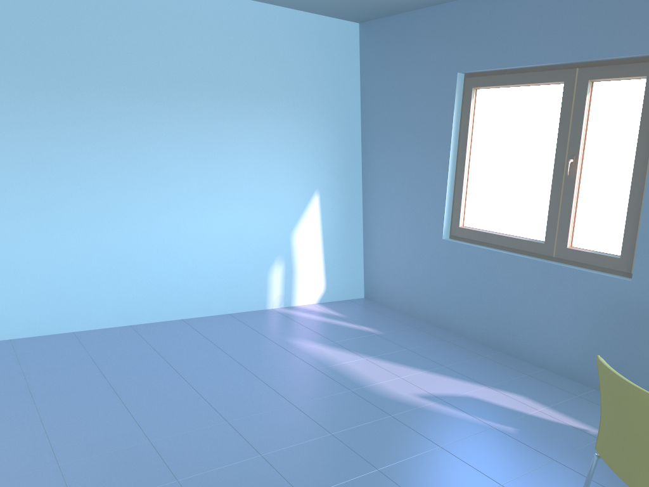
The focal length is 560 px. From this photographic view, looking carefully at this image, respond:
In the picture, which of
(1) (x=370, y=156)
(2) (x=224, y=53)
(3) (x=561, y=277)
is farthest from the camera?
(1) (x=370, y=156)

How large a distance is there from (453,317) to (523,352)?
65cm

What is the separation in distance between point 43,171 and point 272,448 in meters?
2.41

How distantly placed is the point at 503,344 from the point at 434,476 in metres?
1.78

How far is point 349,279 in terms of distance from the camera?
517 cm

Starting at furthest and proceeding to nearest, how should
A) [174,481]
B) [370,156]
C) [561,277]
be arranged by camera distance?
[370,156] > [561,277] > [174,481]

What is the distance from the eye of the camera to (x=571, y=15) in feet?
11.3

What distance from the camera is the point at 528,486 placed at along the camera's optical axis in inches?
94.5

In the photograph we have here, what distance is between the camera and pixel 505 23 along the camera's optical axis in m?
3.84

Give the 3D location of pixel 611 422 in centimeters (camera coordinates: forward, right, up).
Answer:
(195, 100, -62)

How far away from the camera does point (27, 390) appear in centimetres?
303

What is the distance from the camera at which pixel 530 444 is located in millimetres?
2758

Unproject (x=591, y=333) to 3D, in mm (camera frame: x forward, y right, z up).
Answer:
(3455, 1642, -555)

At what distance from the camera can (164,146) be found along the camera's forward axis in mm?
4144

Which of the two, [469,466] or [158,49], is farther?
[158,49]

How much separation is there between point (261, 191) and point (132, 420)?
2.29 metres

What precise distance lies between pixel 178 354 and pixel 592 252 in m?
2.70

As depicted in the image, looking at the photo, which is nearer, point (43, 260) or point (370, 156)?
point (43, 260)

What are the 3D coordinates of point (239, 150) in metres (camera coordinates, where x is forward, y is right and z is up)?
(4.49, -0.68, 0.74)

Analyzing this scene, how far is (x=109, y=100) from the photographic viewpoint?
3913 mm

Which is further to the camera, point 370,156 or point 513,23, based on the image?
point 370,156

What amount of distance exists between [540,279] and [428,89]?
1.75m

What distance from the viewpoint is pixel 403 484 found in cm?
237
